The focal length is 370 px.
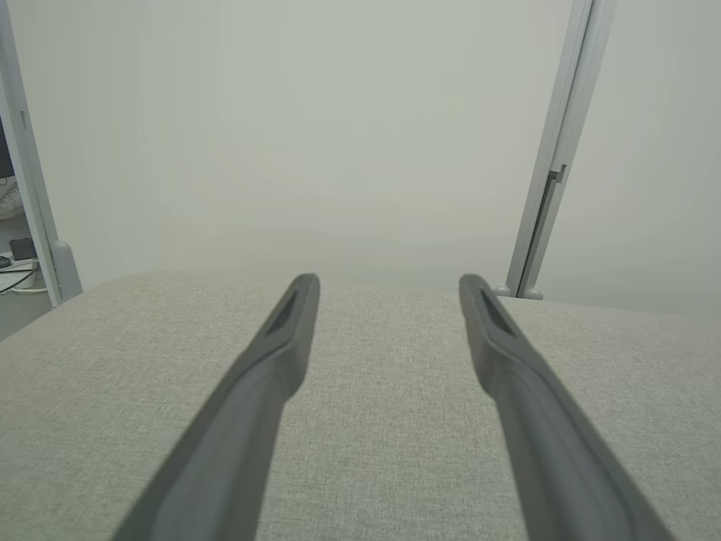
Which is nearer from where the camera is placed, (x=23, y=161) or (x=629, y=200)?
(x=629, y=200)

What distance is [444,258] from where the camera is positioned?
2.515 ft

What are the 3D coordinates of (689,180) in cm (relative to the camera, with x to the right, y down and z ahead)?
(62.3, -17.0, 62.4)

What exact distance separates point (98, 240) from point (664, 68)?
1.18 m

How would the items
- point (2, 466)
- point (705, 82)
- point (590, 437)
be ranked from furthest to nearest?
1. point (705, 82)
2. point (2, 466)
3. point (590, 437)

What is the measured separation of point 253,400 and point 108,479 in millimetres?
238

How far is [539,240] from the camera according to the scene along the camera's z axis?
724 mm

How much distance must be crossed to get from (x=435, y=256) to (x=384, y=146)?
24.7 centimetres

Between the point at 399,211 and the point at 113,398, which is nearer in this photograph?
the point at 113,398

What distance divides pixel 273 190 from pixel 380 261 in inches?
10.28

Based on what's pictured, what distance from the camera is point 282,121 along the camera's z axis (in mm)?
699

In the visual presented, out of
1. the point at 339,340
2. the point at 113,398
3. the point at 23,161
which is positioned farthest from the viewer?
the point at 23,161

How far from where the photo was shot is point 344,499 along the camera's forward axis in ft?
0.74

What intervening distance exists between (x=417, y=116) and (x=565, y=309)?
42.2cm

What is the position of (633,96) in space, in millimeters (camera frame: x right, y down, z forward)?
(477, -306, 583)

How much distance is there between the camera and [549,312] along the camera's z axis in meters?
0.44

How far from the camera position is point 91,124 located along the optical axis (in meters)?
0.76

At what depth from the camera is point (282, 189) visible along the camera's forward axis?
2.488ft

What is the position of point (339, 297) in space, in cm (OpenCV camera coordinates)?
(-2.5, 3.2, 45.4)

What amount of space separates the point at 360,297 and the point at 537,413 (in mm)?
396

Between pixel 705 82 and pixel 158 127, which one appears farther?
pixel 158 127

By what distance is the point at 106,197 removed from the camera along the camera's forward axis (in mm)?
830

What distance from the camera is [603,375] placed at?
0.32 metres
